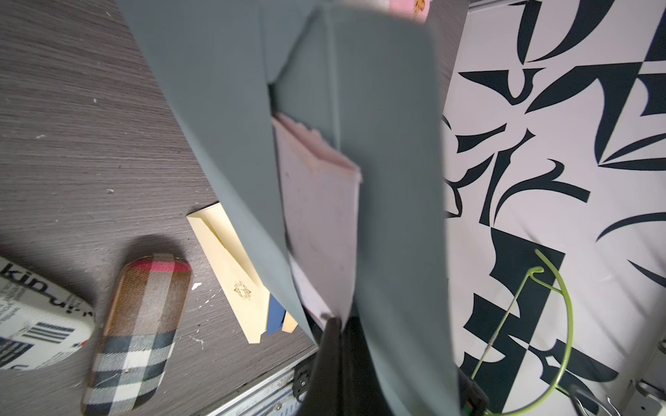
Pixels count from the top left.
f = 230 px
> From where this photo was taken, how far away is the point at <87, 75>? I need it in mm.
roughly 181 millimeters
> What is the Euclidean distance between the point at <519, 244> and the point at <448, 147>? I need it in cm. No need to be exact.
roughly 27 centimeters
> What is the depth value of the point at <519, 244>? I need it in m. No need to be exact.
roughly 0.52 meters
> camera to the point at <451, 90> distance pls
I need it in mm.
roughly 611 millimeters
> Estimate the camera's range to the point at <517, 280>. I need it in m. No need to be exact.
roughly 0.53 meters
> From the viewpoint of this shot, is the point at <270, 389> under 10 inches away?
no
